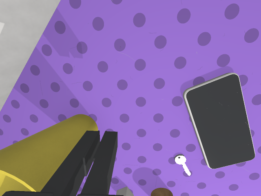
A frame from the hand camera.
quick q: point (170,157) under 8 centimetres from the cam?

No

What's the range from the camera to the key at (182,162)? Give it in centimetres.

The key at (182,162) sits 18.1 centimetres from the camera.

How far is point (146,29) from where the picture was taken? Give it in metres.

The z-distance from the camera to point (146,29) is 0.137 metres.

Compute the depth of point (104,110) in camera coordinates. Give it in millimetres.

Seen from the camera, point (104,110) lies at a depth of 172 millimetres.

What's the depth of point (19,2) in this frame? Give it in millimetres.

Point (19,2) appears at a camera distance of 261 millimetres.

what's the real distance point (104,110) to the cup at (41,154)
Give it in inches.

The 3D distance between point (104,110) and the cup at (41,154) comes to 3.8 inches.

